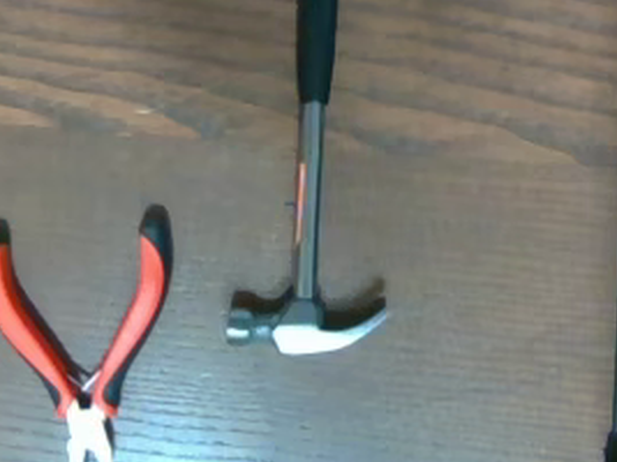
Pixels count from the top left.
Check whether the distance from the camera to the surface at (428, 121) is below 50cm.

Yes.

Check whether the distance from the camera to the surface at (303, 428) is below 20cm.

No.

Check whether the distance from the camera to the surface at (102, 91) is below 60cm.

Yes.

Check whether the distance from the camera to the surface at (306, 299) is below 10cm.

No.

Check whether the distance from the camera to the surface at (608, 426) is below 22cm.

No.

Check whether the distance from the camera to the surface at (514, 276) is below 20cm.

No.

